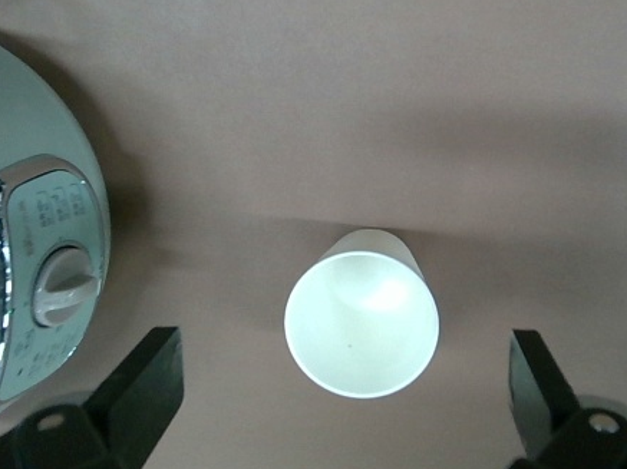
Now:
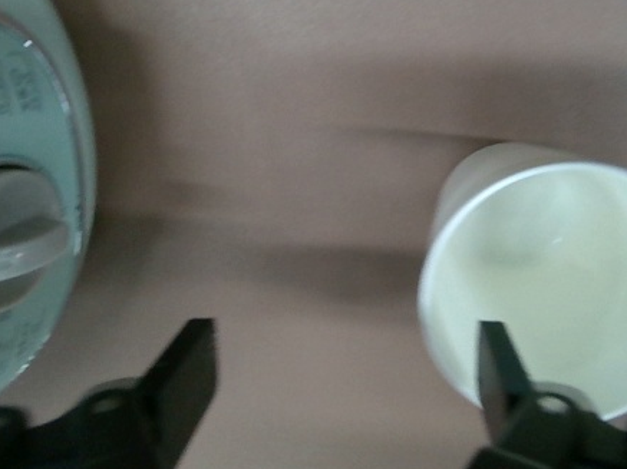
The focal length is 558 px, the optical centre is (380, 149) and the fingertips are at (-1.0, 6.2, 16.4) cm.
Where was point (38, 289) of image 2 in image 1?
[77, 314]
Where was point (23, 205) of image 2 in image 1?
[73, 267]
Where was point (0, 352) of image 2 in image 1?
[54, 349]
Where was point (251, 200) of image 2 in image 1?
[208, 260]
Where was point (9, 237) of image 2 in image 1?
[66, 285]
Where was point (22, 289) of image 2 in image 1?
[70, 313]
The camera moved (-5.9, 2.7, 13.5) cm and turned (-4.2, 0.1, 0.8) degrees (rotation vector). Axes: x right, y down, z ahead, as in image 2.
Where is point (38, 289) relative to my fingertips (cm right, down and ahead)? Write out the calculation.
Same point in image 1: (77, 314)
Lens distortion: small
Corrected for the turn = (77, 314) rotated by (4.2, -0.1, -0.8) degrees = (83, 275)
Disparity in x = 83 - 38 = 45 px
Pixels from centre = 83 - 380 = -297 px
Depth = (focal length * move right - pixels from centre * move ahead) / disparity = (558 * (-5.9) - (-297) * 13.5) / 45 = (-3292.2 - (-4009.5)) / 45 = 717.3 / 45 = 15.9 cm
Right of the camera = (x - centre x) * depth / focal length = (38 - 380) * 15.9 / 558 = -9.7 cm
Down from the camera = (y - centre y) * depth / focal length = (289 - 149) * 15.9 / 558 = 4.0 cm
From the fingertips = (right, down, depth) - fingertips = (-9.7, 4.0, 15.9) - (-1.0, 6.2, 16.4) = (-8.7, -2.2, -0.5) cm
Would the fingertips close on that exact spot? no
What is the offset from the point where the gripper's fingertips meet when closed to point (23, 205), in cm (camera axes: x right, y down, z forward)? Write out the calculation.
Same point in image 1: (73, 267)
Lens distortion: small
Corrected for the turn = (73, 267) rotated by (4.2, -0.1, -0.8) degrees = (77, 229)
Disparity in x = 77 - 23 = 54 px
Pixels from centre = 77 - 380 = -303 px
Depth = (focal length * move right - pixels from centre * move ahead) / disparity = (558 * (-5.9) - (-303) * 13.5) / 54 = (-3292.2 - (-4090.5)) / 54 = 798.3 / 54 = 14.8 cm
Right of the camera = (x - centre x) * depth / focal length = (23 - 380) * 14.8 / 558 = -9.5 cm
Down from the camera = (y - centre y) * depth / focal length = (205 - 149) * 14.8 / 558 = 1.5 cm
From the fingertips = (right, down, depth) - fingertips = (-9.5, 1.5, 14.8) - (-1.0, 6.2, 16.4) = (-8.5, -4.7, -1.6) cm
Would the fingertips close on that exact spot? no
